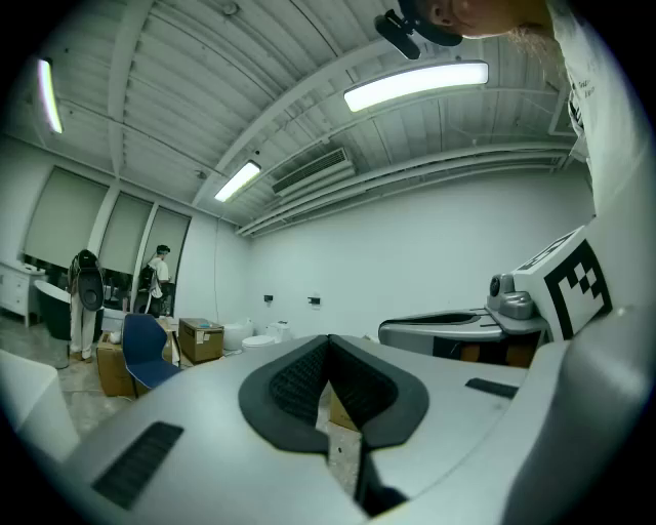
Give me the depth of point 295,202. 2.519 m
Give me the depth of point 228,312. 3.293 m
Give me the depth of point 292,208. 2.808 m
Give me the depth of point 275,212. 2.811 m
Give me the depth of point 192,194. 2.565 m
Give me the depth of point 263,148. 1.809 m
